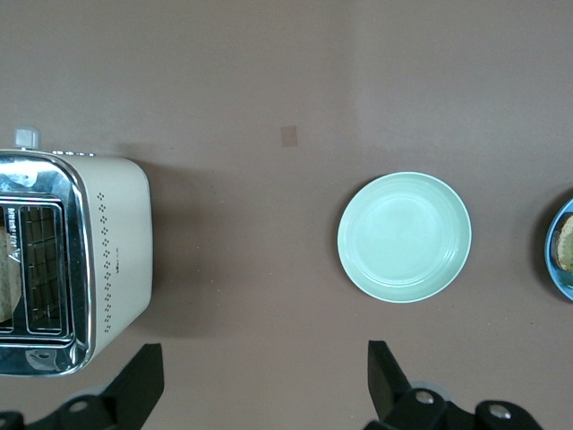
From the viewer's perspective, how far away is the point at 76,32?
500mm

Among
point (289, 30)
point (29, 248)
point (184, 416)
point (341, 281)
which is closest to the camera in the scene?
point (29, 248)

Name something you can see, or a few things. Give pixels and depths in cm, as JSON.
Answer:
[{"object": "toaster", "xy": [75, 260], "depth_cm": 36.3}]

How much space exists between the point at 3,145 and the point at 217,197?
13.21 inches

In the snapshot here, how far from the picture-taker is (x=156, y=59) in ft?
1.653

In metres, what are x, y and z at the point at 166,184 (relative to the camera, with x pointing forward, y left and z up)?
(0.531, 0.189, 0.053)

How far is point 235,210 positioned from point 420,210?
0.283 m

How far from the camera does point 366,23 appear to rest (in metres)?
0.493

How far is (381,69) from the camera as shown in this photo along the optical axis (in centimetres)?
50.2

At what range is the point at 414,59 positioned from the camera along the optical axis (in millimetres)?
499

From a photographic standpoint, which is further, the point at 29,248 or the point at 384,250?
the point at 384,250

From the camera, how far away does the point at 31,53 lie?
505mm

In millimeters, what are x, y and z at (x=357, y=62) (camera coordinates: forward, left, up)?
(501, -99, 227)

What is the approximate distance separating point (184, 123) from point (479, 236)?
1.586 ft

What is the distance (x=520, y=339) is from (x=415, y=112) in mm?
405

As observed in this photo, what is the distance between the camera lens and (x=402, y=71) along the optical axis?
50.2 cm

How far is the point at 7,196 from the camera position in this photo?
13.77 inches

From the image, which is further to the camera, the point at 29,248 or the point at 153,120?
the point at 153,120
